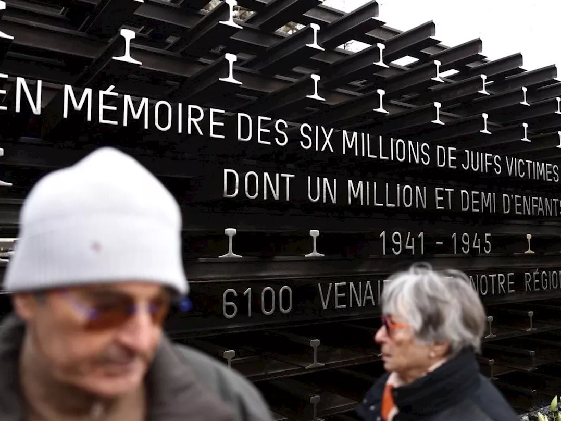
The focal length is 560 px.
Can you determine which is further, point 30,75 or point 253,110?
point 253,110

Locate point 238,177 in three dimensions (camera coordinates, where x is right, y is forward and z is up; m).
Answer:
(-0.23, 3.13, 0.18)

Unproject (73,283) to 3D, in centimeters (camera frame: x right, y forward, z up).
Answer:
(-30, 80, -10)

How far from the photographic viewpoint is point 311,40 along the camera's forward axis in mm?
2952

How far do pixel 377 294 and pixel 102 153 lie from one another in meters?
3.07

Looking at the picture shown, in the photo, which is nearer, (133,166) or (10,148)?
(133,166)

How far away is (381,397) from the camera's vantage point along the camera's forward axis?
6.30ft

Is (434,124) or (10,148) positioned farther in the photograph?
(434,124)

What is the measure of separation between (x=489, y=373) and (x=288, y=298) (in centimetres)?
186

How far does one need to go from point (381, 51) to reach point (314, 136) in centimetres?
62

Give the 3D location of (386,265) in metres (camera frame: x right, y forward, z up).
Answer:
(0.77, 4.04, -0.40)

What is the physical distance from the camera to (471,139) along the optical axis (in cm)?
453

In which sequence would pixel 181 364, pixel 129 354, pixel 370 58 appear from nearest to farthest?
pixel 129 354, pixel 181 364, pixel 370 58

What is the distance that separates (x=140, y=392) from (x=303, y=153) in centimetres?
257

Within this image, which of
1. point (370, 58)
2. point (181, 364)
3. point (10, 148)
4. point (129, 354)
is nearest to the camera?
point (129, 354)

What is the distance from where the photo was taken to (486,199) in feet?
14.6

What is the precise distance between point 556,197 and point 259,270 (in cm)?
347

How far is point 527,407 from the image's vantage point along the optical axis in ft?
15.1

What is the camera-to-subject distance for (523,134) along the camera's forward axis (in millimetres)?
4161

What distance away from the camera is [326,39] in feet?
10.6

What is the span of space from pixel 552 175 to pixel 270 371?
307cm

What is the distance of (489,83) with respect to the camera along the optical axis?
13.5ft

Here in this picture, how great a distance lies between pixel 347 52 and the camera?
3.61m
